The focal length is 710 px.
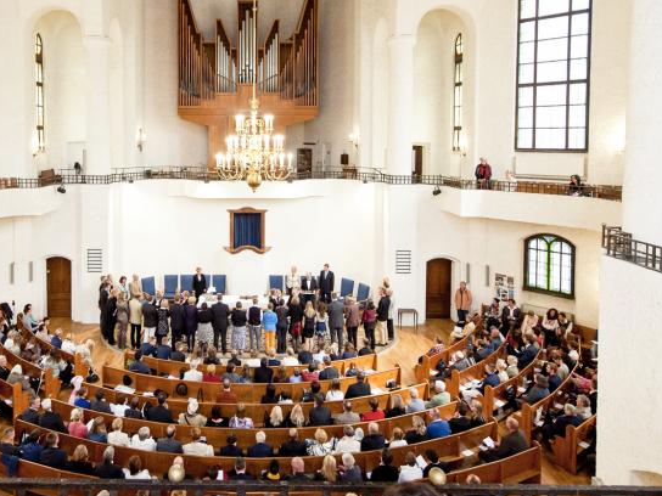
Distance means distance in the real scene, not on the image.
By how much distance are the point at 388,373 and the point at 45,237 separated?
10.9m

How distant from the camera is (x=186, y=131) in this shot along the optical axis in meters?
22.4

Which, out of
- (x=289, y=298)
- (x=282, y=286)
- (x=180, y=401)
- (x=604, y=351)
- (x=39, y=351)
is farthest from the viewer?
(x=282, y=286)

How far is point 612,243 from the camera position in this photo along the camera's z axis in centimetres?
932

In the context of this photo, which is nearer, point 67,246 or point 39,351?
point 39,351

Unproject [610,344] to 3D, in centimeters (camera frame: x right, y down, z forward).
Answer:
(341, 118, 915)

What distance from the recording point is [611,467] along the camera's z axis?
29.5ft

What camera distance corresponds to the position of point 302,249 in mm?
21588

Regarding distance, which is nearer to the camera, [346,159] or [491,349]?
[491,349]

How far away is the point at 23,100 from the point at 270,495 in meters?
14.2

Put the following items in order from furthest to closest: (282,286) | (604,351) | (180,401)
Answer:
(282,286) > (180,401) > (604,351)

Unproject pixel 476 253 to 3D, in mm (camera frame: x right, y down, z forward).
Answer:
(4035, 145, 20420)

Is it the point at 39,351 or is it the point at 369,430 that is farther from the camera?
the point at 39,351

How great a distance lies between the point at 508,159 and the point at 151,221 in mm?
10170

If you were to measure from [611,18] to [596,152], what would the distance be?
122 inches

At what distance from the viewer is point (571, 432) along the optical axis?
10799mm

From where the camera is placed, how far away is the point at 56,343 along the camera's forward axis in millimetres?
14361

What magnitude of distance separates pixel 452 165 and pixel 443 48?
11.6ft

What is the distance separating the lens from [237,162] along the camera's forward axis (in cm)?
1197

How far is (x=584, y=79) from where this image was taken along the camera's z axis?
18.0 meters

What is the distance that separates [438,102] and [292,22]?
5995 millimetres

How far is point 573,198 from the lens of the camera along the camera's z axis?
651 inches

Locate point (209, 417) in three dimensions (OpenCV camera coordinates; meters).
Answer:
(-1.81, 2.54, 10.54)
